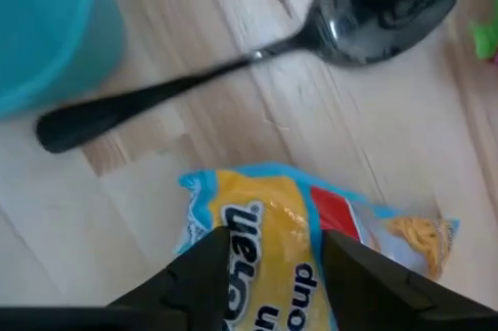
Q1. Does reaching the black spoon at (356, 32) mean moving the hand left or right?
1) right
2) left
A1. 1)

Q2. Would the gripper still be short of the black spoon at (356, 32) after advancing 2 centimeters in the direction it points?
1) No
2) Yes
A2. 2)

